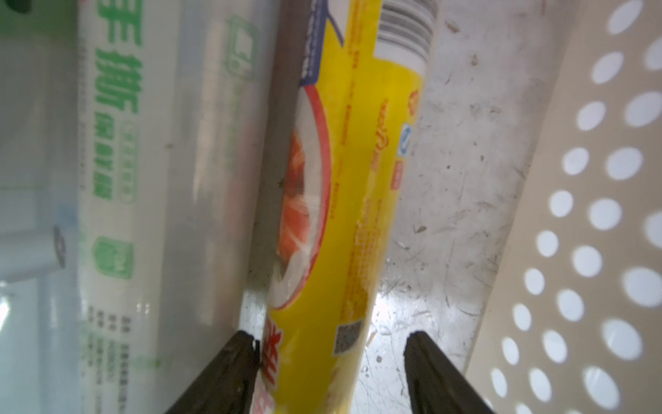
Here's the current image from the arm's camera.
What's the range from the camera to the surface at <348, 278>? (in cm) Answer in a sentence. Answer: The distance between the camera and the surface at <348, 278> comes out to 7.0 centimetres.
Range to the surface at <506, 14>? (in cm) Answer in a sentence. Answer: The surface at <506, 14> appears at a camera distance of 9.7 centimetres.
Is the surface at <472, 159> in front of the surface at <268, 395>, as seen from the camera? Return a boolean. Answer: False
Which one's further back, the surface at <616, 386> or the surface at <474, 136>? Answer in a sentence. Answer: Between the surface at <616, 386> and the surface at <474, 136>, the more distant from the lens is the surface at <474, 136>.
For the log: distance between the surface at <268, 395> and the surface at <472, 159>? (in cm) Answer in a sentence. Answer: The surface at <268, 395> and the surface at <472, 159> sit about 11.4 centimetres from each other.
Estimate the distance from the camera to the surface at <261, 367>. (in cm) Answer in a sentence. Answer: In this image, the depth of the surface at <261, 367> is roughly 8.7 centimetres.
